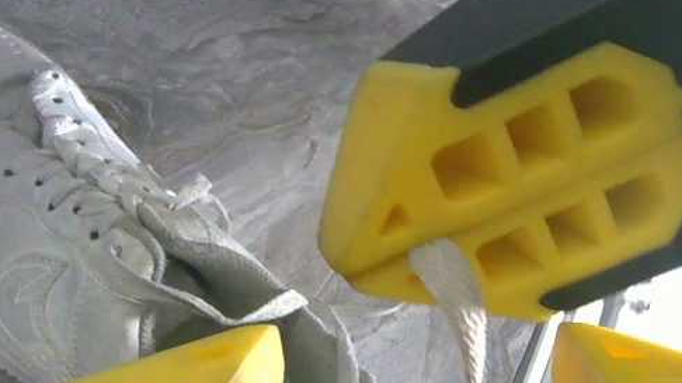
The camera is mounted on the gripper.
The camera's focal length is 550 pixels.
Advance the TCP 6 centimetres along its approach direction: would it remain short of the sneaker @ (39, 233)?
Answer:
Yes
